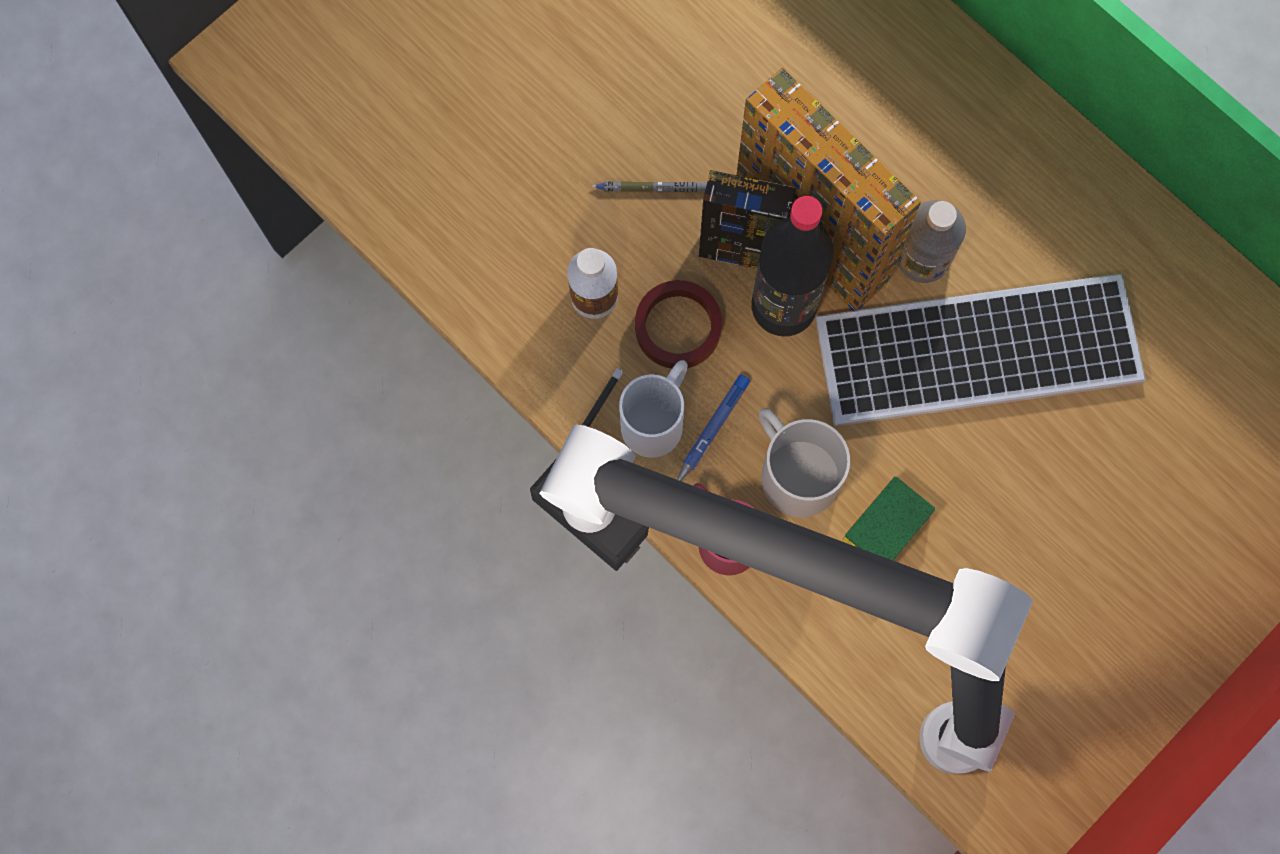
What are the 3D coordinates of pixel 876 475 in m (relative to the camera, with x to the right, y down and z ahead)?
(0.267, 0.055, 1.917)

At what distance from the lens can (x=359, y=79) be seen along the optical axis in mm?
2039

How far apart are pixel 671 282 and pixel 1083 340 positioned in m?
0.474

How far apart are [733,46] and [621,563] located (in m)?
0.767

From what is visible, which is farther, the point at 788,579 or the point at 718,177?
the point at 718,177

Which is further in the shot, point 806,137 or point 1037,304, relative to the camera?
point 1037,304

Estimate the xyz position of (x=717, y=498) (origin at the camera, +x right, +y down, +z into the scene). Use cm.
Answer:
(6.1, 5.6, 133.8)

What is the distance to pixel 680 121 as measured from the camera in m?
2.023

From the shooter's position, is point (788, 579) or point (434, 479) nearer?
point (788, 579)

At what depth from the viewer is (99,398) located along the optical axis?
8.719ft

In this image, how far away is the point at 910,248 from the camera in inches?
74.83

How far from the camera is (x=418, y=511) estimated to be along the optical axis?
8.563 feet

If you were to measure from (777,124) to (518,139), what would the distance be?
398 mm

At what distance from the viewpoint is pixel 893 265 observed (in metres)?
1.902

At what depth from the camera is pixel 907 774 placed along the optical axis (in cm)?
183.7

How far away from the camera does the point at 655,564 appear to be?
8.489 ft

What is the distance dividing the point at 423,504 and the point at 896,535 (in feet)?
3.175

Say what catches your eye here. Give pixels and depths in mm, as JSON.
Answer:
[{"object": "pencil", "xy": [602, 398], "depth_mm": 1932}, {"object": "bottle", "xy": [792, 270], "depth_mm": 1761}]
